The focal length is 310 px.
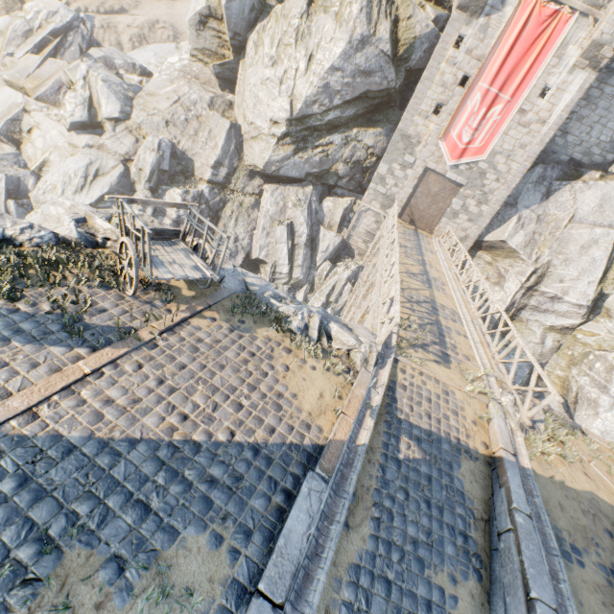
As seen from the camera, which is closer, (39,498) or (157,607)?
(157,607)

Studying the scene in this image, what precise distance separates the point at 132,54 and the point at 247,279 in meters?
38.7

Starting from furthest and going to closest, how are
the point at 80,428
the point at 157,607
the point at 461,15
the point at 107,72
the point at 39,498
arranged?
the point at 107,72 → the point at 461,15 → the point at 80,428 → the point at 39,498 → the point at 157,607

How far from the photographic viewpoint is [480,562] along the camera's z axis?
18.1 ft

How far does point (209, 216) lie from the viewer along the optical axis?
947 inches

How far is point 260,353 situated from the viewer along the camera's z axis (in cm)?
668

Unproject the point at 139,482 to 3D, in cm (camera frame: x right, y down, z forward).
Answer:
(-217, 227, 399)

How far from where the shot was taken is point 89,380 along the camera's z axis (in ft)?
15.7

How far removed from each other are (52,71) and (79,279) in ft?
99.2

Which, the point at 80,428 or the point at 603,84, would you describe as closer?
the point at 80,428

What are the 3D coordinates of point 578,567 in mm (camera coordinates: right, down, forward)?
(4848, 4643, 5473)

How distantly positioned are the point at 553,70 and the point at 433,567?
25.5 meters

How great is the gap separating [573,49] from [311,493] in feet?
86.5

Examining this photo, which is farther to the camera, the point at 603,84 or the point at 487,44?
the point at 603,84

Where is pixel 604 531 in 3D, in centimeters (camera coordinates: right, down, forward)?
(621, 467, 640)

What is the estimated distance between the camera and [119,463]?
4.06 m

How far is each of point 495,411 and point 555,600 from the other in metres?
3.85

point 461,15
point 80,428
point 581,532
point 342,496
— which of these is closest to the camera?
point 80,428

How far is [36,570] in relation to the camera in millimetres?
3074

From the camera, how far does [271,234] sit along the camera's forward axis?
24422mm

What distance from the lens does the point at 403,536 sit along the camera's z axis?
541 cm

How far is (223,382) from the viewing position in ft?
18.7

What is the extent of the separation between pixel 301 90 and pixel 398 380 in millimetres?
21498
